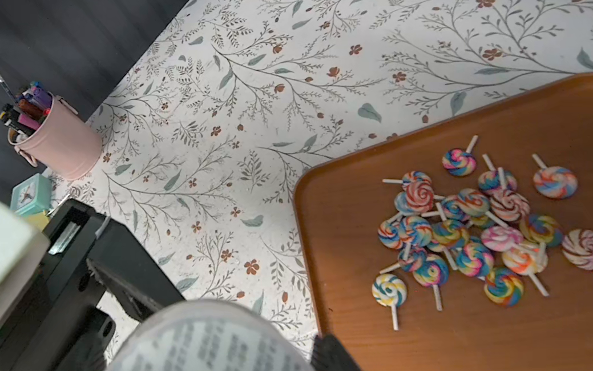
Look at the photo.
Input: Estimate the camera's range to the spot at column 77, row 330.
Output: approx. 15.8 cm
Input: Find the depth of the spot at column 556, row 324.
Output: approx. 33.2 cm
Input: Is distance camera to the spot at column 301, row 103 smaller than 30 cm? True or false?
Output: false
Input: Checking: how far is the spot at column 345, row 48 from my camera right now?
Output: approx. 51.5 cm
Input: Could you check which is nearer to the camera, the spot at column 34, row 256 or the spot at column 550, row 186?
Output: the spot at column 34, row 256
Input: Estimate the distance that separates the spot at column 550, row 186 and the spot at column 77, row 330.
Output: approx. 36.9 cm
